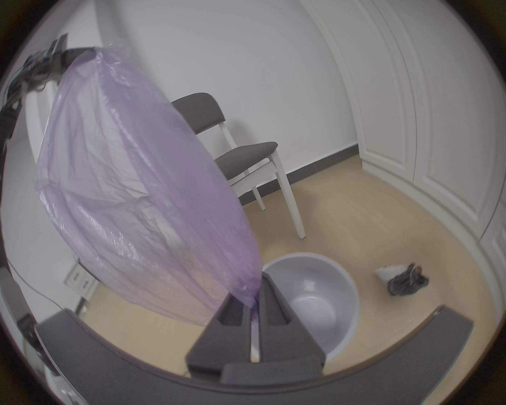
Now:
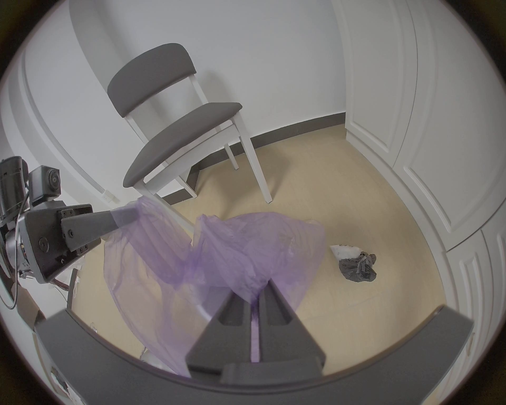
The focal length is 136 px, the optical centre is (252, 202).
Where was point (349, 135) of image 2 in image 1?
[365, 164]
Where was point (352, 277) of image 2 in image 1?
[406, 290]
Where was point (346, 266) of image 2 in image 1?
[398, 282]
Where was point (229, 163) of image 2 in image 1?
[256, 204]
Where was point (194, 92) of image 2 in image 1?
[223, 138]
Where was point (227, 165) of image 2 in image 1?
[254, 207]
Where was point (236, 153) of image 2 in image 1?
[263, 194]
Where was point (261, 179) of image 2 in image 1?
[295, 213]
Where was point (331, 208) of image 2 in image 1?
[366, 234]
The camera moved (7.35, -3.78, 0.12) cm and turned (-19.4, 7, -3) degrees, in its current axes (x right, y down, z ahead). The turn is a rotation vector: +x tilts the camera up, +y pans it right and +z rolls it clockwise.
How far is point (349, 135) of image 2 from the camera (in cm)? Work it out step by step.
Match in image 1: (365, 164)
Lens distortion: too large to triangulate
Depth: about 67.1 cm
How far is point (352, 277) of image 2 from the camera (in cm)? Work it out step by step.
Match in image 1: (406, 290)
Lens distortion: too large to triangulate
Depth: about 27.4 cm
